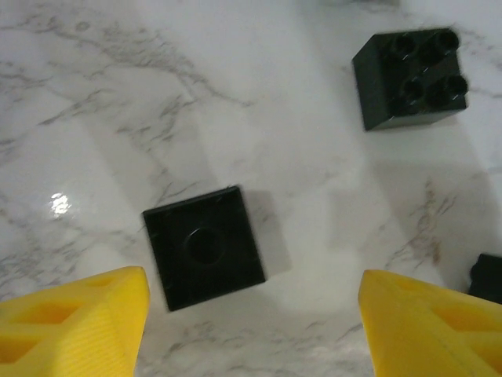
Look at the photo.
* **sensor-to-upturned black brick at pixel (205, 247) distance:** 10 cm
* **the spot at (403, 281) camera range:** 8 cm
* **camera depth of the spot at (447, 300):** 7 cm
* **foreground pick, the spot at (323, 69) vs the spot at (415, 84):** the spot at (415, 84)
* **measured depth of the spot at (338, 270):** 12 cm
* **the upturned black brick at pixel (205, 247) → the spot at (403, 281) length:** 6 cm
